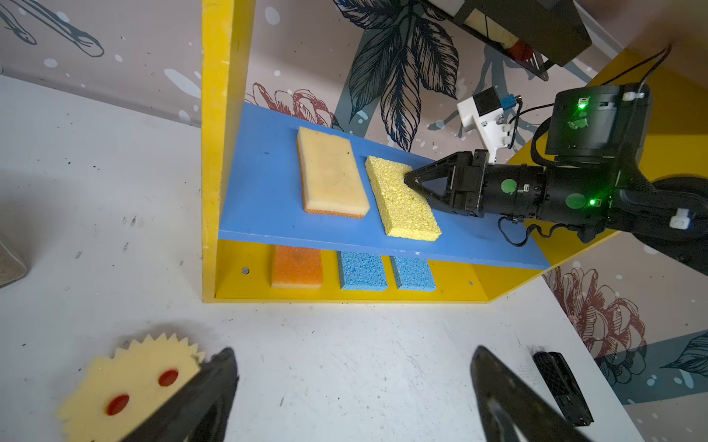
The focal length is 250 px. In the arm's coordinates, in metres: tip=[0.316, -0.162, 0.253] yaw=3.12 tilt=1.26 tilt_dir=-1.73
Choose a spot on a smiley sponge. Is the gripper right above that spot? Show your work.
Smiley sponge: at (126, 382)
Spot straight below the gripper: (252, 431)
Offset right in the image ≈ -0.116 m
Offset up in the image ≈ 0.024 m
Image right, in the arm's axes = (cos(yaw), sin(yaw)) = (cos(3.12), sin(3.12)) = (-1.000, 0.022)
Image up, in the arm's axes = (-sin(yaw), cos(yaw)) = (-0.022, -1.000)
Move = offset right × image right + offset up × image up = -0.116 × (-1.000, 0.022) + 0.024 × (-0.022, -1.000) = (0.115, -0.027) m
New position = tip + move = (0.316, -0.162) + (0.115, -0.027) = (0.431, -0.189) m
Length of the move = √(0.115² + (-0.027)²) = 0.118 m
Lined up (within 0.02 m)? 0.118 ≥ 0.02, so no
